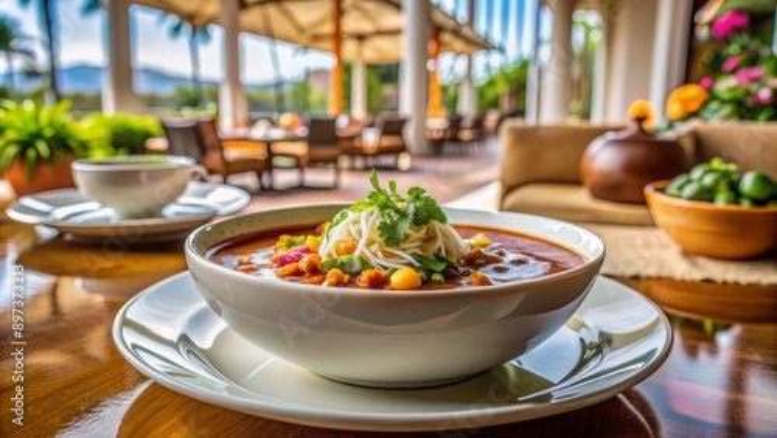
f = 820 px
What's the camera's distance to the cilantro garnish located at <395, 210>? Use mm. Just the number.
435
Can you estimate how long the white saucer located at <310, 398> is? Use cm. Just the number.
26.6
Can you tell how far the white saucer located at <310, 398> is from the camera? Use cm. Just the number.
38.8
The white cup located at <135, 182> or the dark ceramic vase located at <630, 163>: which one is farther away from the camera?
dark ceramic vase
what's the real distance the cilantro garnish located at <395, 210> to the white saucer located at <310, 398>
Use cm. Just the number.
10.9
